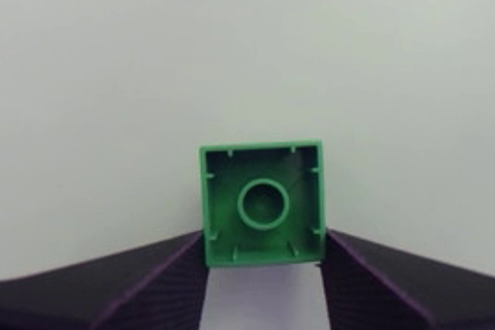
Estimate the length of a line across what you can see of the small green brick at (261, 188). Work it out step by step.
Real size ~ 3.1 cm
Endpoints: (259, 144), (265, 263)
Size in the image = sqrt((265 - 259)**2 + (263 - 144)**2) = 119 px
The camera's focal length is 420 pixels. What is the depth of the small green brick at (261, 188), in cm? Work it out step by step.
Distance = focal length * real size / size in the image = 420 * 3.1 / 119 = 10.9 cm
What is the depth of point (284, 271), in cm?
13.5
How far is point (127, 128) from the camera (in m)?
0.150
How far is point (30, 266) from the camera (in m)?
0.150
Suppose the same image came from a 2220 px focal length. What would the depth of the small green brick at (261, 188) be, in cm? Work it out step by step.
Distance = focal length * real size / size in the image = 2220 * 3.1 / 119 = 57.8 cm
